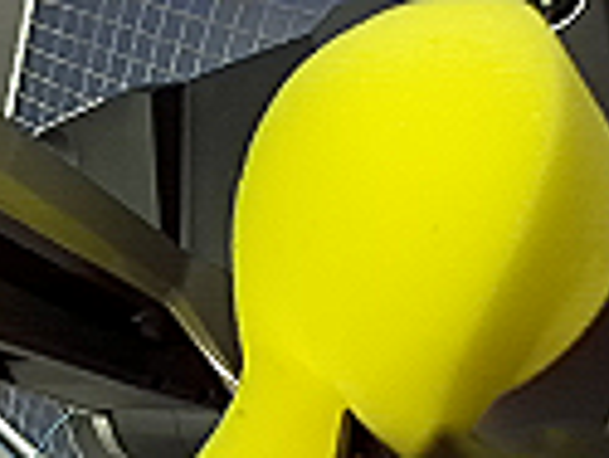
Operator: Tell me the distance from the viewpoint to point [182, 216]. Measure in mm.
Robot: 470
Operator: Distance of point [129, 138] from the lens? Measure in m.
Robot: 0.475
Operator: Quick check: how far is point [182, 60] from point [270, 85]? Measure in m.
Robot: 0.369
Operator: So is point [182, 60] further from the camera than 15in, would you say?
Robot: Yes.
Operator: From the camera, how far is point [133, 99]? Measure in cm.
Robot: 47.5
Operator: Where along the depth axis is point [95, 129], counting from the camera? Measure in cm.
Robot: 49.8
